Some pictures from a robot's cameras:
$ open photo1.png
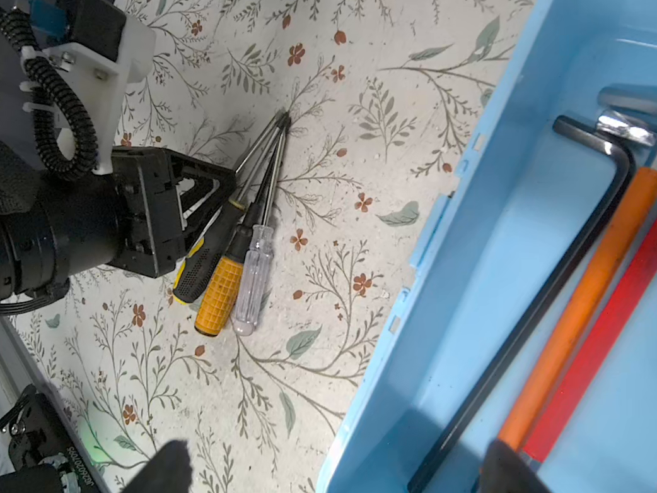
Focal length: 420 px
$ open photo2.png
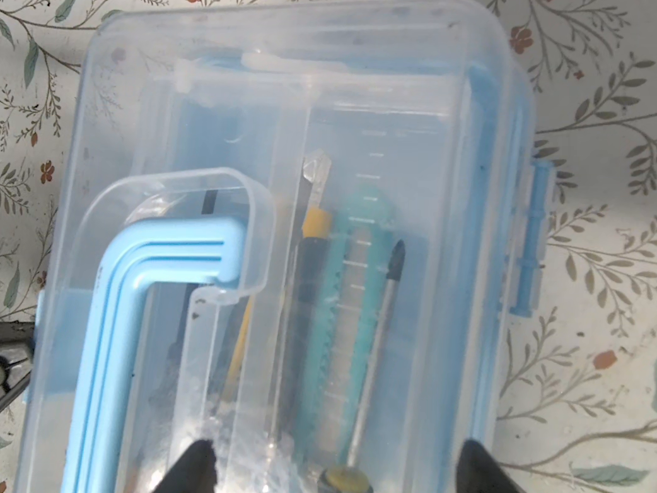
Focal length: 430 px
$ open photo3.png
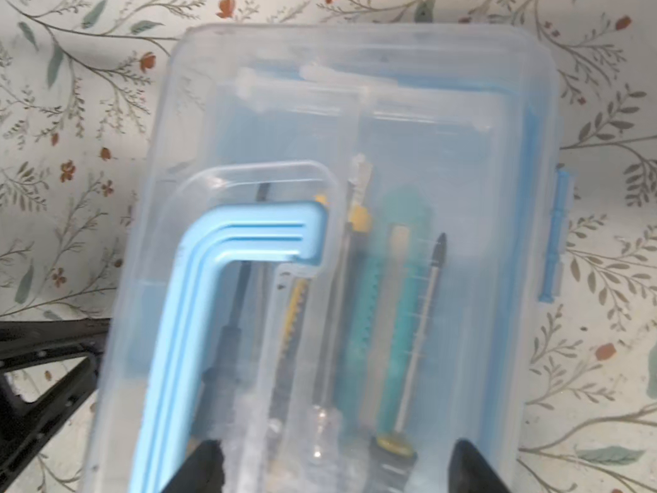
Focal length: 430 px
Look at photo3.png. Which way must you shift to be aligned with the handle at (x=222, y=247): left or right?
left
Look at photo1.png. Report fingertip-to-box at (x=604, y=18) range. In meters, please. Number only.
0.220
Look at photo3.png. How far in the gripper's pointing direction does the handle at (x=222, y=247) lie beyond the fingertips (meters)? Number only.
0.062
